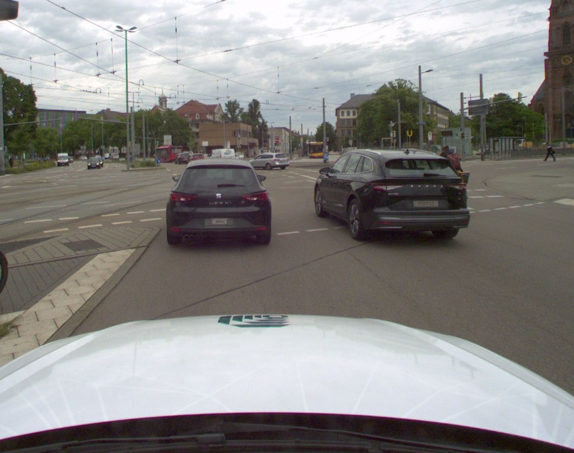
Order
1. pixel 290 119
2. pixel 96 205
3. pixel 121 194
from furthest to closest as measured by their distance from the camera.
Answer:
pixel 290 119
pixel 121 194
pixel 96 205

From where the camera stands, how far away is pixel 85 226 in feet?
30.4

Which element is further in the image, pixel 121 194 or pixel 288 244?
pixel 121 194

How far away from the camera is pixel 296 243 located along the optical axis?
297 inches

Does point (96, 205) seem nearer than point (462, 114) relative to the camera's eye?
Yes

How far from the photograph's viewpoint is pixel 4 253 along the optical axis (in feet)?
14.0

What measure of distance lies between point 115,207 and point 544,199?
1333 centimetres

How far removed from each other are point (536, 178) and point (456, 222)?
16635 millimetres

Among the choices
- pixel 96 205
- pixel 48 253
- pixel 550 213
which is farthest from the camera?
pixel 96 205

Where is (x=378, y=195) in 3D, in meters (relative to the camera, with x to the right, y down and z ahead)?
(1.38, -0.51, 6.86)

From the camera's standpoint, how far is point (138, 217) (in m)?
10.2

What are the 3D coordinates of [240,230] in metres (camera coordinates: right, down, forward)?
(-0.73, 0.04, 6.50)

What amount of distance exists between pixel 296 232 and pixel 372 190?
1.97 meters

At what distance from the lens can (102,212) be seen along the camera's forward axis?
1173 centimetres

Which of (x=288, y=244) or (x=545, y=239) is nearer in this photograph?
(x=288, y=244)

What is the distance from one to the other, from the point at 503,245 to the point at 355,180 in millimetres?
2559

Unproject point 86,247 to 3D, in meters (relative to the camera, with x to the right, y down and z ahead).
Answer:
(-3.22, 0.34, 6.70)

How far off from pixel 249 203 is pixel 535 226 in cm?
652

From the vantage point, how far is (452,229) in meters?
7.08

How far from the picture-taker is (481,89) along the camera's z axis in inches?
1797

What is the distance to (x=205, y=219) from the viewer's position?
20.8 feet

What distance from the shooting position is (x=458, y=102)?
145 ft

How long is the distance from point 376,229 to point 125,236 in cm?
433
